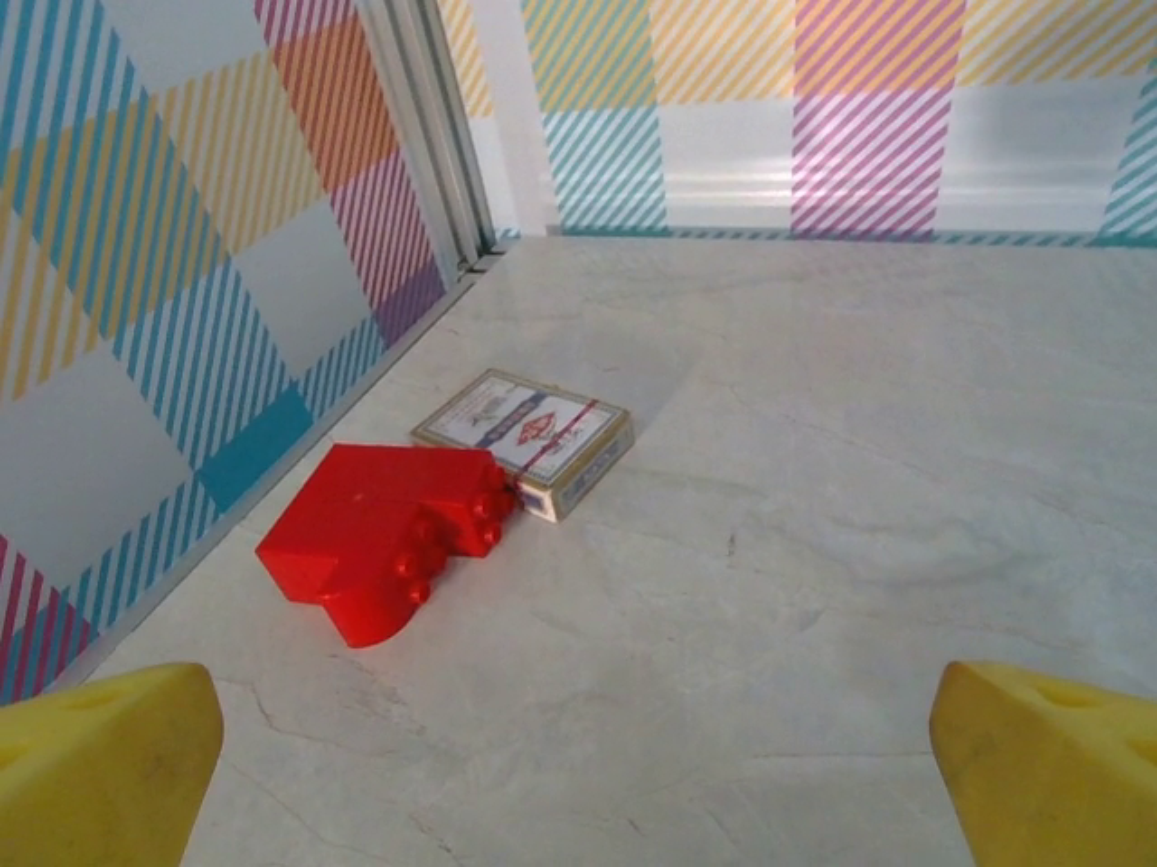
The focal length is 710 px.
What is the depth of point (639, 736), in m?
0.219
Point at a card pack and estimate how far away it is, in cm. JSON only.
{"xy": [528, 434], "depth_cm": 31.3}
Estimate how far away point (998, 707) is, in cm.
8.0
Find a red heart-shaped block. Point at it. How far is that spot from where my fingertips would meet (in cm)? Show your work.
Where the fingertips would meet: at (574, 704), depth ≈ 9.3 cm
Red heart-shaped block: at (380, 544), depth ≈ 25.8 cm
Ahead = object depth − fingertip depth = 25.8 − 9.3 = 16.5 cm
Right of the fingertips ≈ -6.9 cm
Down from the fingertips ≈ 0.4 cm
Distance = √(ahead² + right² + down²) = √(16.5² + (-6.9)² + 0.4²) = 17.9 cm
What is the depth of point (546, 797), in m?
0.209
